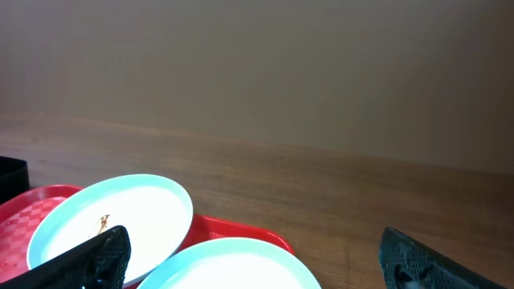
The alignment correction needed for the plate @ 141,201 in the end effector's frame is 16.5 centimetres left and 16.2 centimetres down.
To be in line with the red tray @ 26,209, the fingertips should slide 33.3 centimetres left.
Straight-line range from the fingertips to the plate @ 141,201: 32.9 centimetres.
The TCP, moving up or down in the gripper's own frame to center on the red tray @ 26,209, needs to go 17.2 centimetres down.
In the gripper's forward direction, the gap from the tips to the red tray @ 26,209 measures 22.6 centimetres.
